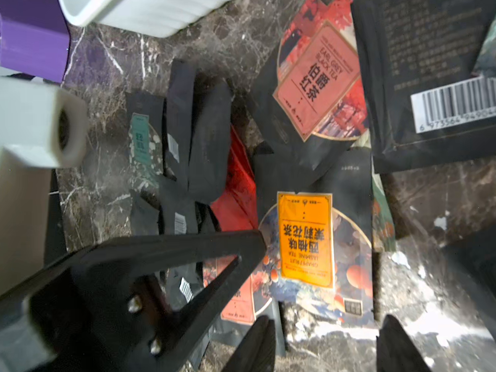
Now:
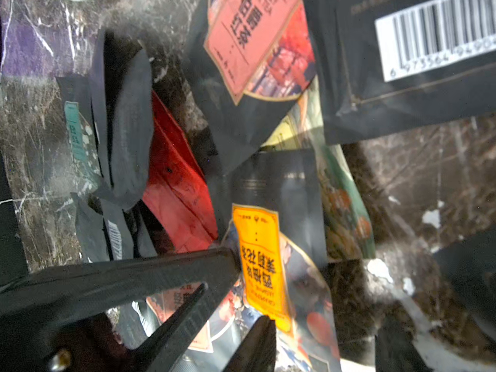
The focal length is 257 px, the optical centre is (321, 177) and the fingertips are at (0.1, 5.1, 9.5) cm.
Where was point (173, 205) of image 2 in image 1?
[230, 203]
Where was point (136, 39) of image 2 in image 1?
[207, 71]
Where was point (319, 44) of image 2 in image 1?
[371, 107]
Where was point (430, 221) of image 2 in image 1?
[439, 224]
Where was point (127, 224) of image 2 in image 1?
[196, 216]
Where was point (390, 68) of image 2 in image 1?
[420, 124]
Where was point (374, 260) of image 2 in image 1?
[396, 252]
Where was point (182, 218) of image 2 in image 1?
[235, 215]
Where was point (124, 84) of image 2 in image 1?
[204, 108]
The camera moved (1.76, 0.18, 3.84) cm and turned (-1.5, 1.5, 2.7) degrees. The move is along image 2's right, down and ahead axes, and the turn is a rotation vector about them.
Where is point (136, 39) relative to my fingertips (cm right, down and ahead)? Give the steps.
Same point in image 1: (207, 71)
Lens distortion: small
Without the rotation = (207, 71) rotated by (1.5, -1.5, -2.7) degrees = (192, 67)
Parallax in x = 192 - 136 = 56 px
Pixels from centre = 192 - 321 = -129 px
Depth = (focal length · move right - pixels from centre · move ahead) / parallax = (257 · 1.76 - (-129) · 3.84) / 56 = (452.32 - (-495.36)) / 56 = 947.68 / 56 = 16.9 cm
Right of the camera ≈ -12.2 cm
Down from the camera ≈ -8.5 cm
From the fingertips = (right, down, depth) - fingertips = (-12.2, -8.5, 16.9) - (0.1, 5.1, 9.5) = (-12.3, -13.6, 7.4) cm
Would the fingertips close on that exact spot? no
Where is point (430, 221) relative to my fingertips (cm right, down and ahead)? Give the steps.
Same point in image 1: (439, 224)
Lens distortion: small
Without the rotation = (439, 224) rotated by (1.5, -1.5, -2.7) degrees = (432, 211)
Parallax in y = 211 - 221 = -10 px
Pixels from centre = 211 - 177 = 34 px
Depth = (focal length · move down - pixels from centre · move ahead) / parallax = (257 · 0.18 - 34 · 3.84) / (-10) = (46.26 - 130.56) / (-10) = -84.3 / (-10) = 8.4 cm
Right of the camera = (x - centre x) · depth / focal length = (430 - 321) · 8.4 / 257 = 3.6 cm
Down from the camera = (y - centre y) · depth / focal length = (221 - 177) · 8.4 / 257 = 1.4 cm
From the fingertips = (right, down, depth) - fingertips = (3.6, 1.4, 8.4) - (0.1, 5.1, 9.5) = (3.5, -3.7, -1.1) cm
Would the fingertips close on that exact spot? no
